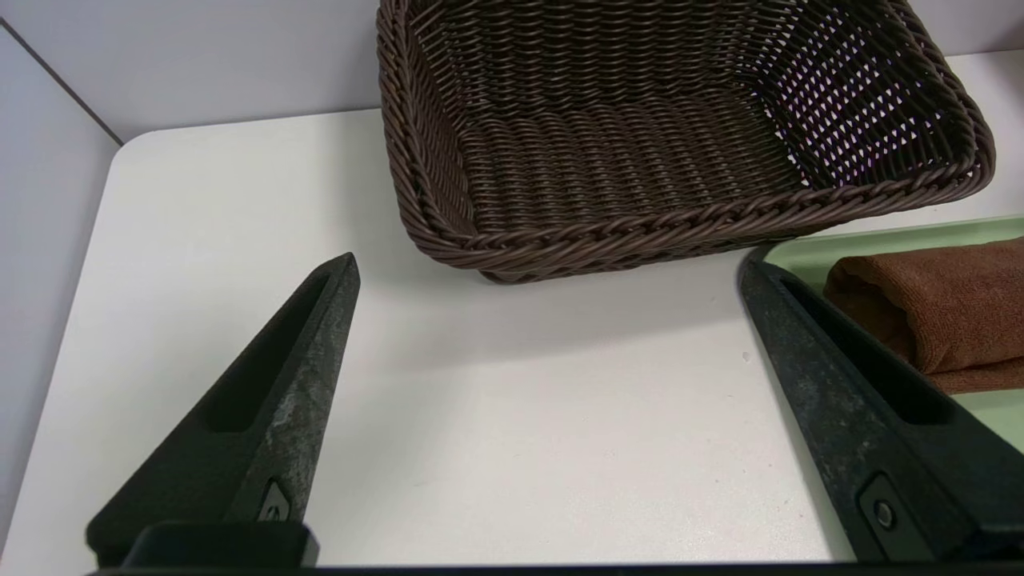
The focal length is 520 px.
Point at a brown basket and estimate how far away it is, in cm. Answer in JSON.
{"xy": [627, 133], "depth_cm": 36.9}
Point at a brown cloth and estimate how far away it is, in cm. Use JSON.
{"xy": [933, 298], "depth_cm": 25.5}
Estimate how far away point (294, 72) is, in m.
0.361
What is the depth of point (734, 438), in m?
0.284
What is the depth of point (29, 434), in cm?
28.7
